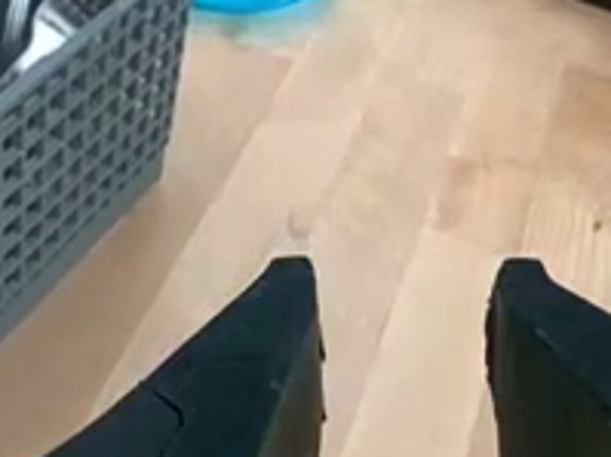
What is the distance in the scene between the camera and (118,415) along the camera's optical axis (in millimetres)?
70

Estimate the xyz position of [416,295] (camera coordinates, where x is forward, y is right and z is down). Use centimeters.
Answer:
(44.6, 4.9, 2.9)

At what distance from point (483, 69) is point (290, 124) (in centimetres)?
12.7

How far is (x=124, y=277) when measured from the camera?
1.396 ft

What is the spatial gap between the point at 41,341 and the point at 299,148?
16.0 cm

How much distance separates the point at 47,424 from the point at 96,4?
0.511 ft

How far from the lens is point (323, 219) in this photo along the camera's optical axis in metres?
0.465

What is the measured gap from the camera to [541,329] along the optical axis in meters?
0.086

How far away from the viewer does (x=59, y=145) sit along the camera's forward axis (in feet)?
1.146

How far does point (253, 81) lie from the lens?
51.7 centimetres

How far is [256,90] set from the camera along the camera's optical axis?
51.2 centimetres

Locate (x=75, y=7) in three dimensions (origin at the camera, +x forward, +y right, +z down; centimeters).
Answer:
(33.8, -7.9, -7.6)

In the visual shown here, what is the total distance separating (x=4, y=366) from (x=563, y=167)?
292 mm

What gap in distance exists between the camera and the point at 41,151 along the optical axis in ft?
1.114

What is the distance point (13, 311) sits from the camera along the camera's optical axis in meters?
0.391

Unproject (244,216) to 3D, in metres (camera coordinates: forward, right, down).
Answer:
(0.458, -0.028, -0.007)
